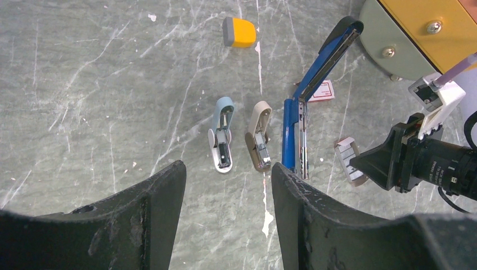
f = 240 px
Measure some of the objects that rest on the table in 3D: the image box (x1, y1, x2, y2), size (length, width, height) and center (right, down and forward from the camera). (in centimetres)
1. light blue stapler: [208, 97, 235, 173]; [9.2, 3.1, 7.0]; [-2.0, 0.4, 33.5] cm
2. yellow and gray block: [223, 17, 256, 48]; [5.2, 4.3, 2.2]; [0.1, -16.8, 40.6] cm

